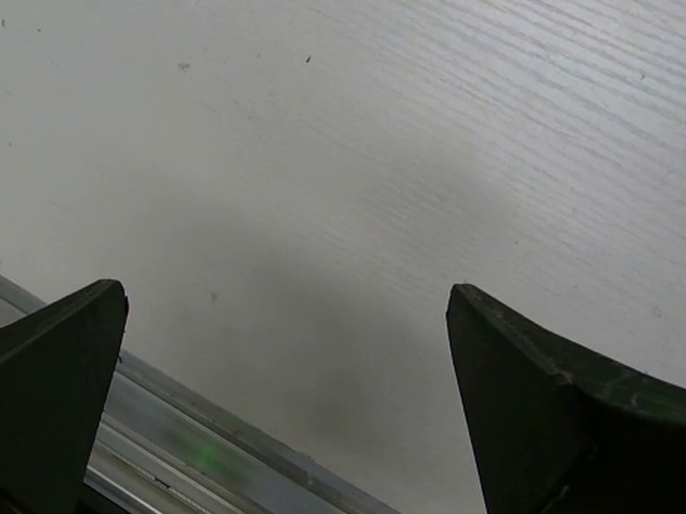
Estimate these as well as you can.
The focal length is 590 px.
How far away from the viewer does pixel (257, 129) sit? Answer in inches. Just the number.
9.9
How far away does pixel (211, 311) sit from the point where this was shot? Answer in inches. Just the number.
10.5
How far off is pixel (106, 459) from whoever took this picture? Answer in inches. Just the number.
11.8
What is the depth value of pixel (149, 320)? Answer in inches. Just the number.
10.7
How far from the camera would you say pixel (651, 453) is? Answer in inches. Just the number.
2.5
